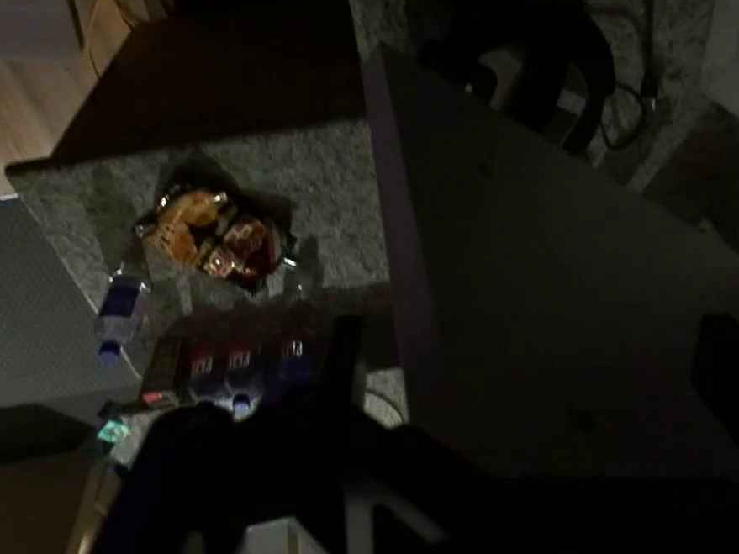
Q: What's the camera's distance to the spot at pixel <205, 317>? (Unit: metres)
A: 1.215 metres
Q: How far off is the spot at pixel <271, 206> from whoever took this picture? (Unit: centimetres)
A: 105.9 centimetres
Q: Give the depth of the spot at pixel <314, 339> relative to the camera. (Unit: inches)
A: 47.7 inches
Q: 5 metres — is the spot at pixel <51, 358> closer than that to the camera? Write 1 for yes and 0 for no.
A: 1
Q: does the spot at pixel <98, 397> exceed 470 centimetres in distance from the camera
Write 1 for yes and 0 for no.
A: 0
